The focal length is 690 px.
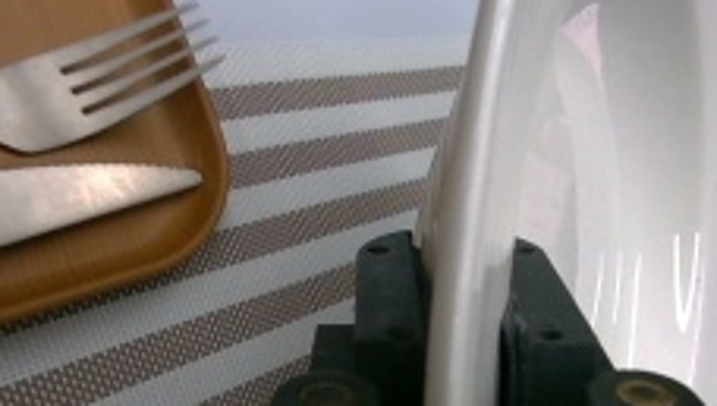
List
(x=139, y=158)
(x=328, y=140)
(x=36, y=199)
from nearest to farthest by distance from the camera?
(x=36, y=199)
(x=139, y=158)
(x=328, y=140)

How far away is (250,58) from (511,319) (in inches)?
6.98

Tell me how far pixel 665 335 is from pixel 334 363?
13.2 centimetres

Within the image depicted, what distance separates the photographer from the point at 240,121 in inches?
8.91

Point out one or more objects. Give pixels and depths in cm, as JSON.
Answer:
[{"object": "plate", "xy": [617, 121], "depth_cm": 17.9}, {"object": "fork", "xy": [36, 92], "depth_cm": 17.9}]

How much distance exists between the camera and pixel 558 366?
7.5 cm

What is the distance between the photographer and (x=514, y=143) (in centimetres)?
8.0

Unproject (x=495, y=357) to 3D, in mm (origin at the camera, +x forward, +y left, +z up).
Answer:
(78, -16, -18)

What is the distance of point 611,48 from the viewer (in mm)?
173

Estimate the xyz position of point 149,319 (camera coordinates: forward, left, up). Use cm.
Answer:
(18.5, 5.6, -3.2)

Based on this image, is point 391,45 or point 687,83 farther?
point 391,45

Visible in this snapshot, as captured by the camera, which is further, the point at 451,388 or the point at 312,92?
the point at 312,92

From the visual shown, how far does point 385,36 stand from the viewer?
0.288 metres

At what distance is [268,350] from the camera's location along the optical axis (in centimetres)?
20.5

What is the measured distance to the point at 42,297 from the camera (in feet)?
0.519

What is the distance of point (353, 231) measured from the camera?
24.1 cm

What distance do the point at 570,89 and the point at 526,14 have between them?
0.336 ft

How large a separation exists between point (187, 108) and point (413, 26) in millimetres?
133
